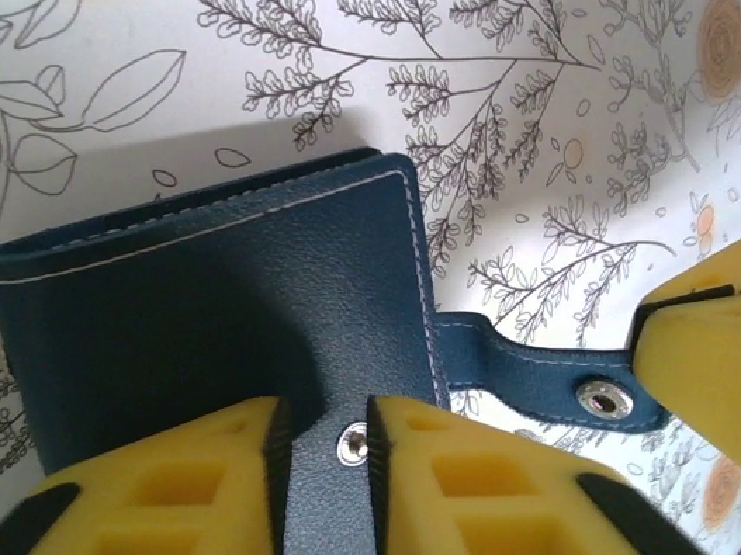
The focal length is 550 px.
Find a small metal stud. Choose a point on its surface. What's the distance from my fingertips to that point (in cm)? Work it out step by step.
Where the fingertips would meet: pixel (327, 419), depth ≈ 9.4 cm
Small metal stud: pixel (603, 399), depth ≈ 10.7 cm
Forward = object depth - fingertip depth = 10.7 - 9.4 = 1.3 cm
Right of the fingertips ≈ 5.5 cm
Down from the fingertips ≈ 0.1 cm
Distance = sqrt(forward^2 + right^2 + down^2) = sqrt(1.3^2 + 5.5^2 + 0.1^2) = 5.7 cm
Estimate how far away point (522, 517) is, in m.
0.056
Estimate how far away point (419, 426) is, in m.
0.078
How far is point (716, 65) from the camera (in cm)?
20.0
